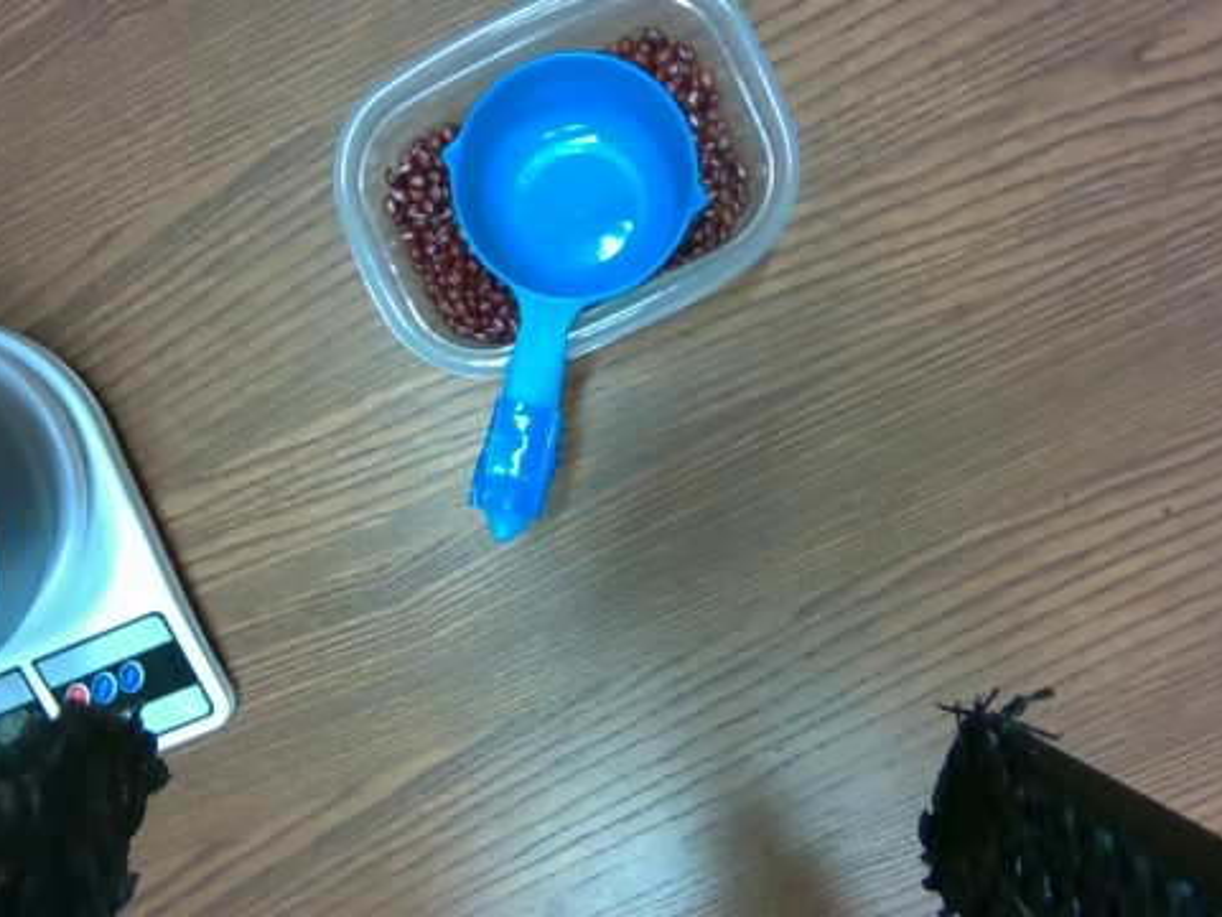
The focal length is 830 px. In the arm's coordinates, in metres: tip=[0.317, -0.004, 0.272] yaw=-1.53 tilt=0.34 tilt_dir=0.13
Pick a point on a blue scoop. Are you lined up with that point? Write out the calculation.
Blue scoop: pixel (571, 192)
Spot straight below the gripper: (570, 476)
Error right in the image ≈ 0.000 m
Error up in the image ≈ 0.117 m
Image right, in the arm's axes = (cos(yaw), sin(yaw)) = (cos(-1.53), sin(-1.53)) = (0.041, -0.999)
Image up, in the arm's axes = (-sin(yaw), cos(yaw)) = (0.999, 0.041)
Move = error right × image right + error up × image up = 0.000 × (0.041, -0.999) + 0.117 × (0.999, 0.041) = (0.117, 0.005) m
Target = tip + move = (0.317, -0.004) + (0.117, 0.005) = (0.434, 0.001) m
Length of the move = √(0.117² + 0.005²) = 0.117 m
Lined up (within 0.02 m)? 0.117 ≥ 0.02, so no
